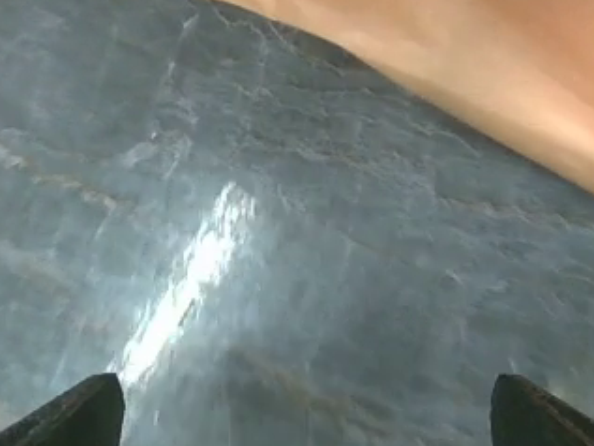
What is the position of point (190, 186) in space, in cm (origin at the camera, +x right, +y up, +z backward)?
(-2.8, 0.9, -19.3)

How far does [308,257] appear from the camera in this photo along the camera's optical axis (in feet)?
0.614

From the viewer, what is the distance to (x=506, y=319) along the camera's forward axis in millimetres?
178

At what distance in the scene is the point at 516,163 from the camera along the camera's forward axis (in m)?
0.180

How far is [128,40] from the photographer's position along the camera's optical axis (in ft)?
0.652

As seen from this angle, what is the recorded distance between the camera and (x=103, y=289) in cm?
19.5

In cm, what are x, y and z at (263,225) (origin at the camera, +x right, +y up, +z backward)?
(-0.9, -0.1, -19.0)

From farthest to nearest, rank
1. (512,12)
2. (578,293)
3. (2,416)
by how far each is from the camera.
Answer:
(2,416) → (578,293) → (512,12)

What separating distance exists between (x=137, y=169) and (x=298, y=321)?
0.191ft

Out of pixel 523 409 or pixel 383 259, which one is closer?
pixel 523 409

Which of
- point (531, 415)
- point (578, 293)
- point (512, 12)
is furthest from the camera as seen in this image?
point (578, 293)

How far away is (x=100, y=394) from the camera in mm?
135

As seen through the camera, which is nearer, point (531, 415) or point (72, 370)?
point (531, 415)

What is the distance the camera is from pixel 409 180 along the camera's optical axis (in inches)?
7.26

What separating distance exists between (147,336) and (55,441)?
3.23 inches

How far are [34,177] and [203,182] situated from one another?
0.047m

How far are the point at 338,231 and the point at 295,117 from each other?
31 mm

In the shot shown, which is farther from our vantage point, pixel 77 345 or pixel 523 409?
pixel 77 345

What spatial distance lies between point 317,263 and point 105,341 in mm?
60

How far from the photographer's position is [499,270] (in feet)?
0.588

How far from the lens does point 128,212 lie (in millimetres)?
196

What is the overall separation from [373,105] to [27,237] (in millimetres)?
99

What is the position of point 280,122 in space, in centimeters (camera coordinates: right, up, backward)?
(-0.4, 2.5, -19.1)
